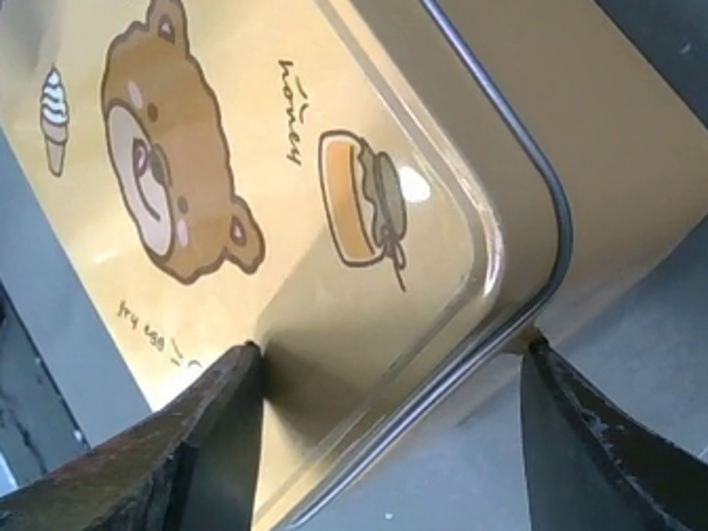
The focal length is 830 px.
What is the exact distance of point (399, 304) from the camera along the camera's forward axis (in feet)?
0.390

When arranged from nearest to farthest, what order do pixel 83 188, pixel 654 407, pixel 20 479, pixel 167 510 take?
1. pixel 167 510
2. pixel 654 407
3. pixel 83 188
4. pixel 20 479

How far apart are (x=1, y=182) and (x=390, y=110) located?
0.337 metres

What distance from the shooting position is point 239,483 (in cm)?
12.1

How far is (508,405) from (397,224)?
94 millimetres

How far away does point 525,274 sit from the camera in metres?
0.107

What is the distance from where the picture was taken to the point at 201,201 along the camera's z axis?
0.154 metres

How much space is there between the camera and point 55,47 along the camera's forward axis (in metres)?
0.183

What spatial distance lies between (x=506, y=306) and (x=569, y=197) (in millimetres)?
17

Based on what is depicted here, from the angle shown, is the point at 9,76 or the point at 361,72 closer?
the point at 361,72

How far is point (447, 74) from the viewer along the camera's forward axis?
0.372 ft

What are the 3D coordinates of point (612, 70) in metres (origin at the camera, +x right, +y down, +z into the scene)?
(0.043, -0.032, 0.133)

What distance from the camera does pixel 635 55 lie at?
141mm

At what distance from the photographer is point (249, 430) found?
123mm

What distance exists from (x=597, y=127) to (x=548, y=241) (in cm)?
2.4

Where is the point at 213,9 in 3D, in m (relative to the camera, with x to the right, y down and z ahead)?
(-0.023, -0.042, 0.138)

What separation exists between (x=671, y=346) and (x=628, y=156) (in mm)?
53

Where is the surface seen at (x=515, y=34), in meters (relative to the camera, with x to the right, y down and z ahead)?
(0.025, -0.035, 0.125)

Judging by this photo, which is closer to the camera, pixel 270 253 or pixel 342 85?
pixel 342 85

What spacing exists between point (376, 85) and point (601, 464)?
2.28 inches

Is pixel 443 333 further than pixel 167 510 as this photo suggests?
Yes

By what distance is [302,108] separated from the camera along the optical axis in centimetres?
12.7

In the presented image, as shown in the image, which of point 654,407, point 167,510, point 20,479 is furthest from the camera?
point 20,479
